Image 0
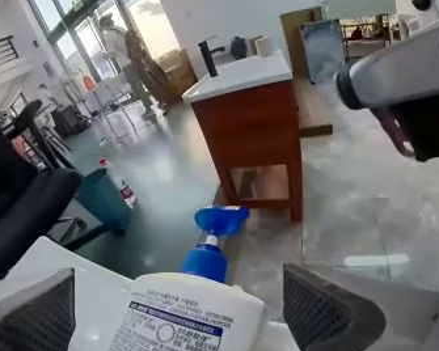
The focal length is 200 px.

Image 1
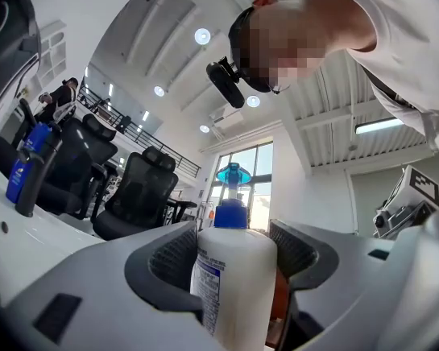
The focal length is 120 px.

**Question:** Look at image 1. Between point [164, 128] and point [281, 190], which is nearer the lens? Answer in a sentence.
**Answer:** Of point [281, 190] and point [164, 128], the camera is closer to point [281, 190].

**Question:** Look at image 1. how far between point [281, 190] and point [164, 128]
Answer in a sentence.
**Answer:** Measured in 3D, the distance from point [281, 190] to point [164, 128] is 645 cm.

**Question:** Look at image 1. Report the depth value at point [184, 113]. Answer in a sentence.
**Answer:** The depth at point [184, 113] is 691 cm.

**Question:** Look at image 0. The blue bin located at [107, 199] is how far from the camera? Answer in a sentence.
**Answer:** Relative to the camera, the blue bin located at [107, 199] sits at a depth of 89 cm.

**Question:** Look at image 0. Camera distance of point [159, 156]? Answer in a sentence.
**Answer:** The depth of point [159, 156] is 165 cm.

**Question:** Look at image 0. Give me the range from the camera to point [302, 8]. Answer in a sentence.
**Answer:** The depth at point [302, 8] is 253 cm.

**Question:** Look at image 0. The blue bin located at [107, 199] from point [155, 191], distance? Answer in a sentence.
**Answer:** As the crow flies, the blue bin located at [107, 199] to point [155, 191] is 36 cm.

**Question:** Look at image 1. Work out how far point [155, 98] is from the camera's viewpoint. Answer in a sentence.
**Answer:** Along the camera's viewing axis, point [155, 98] is 552 cm out.

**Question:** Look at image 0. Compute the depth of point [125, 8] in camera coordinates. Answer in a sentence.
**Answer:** The distance from the camera to point [125, 8] is 303 cm.

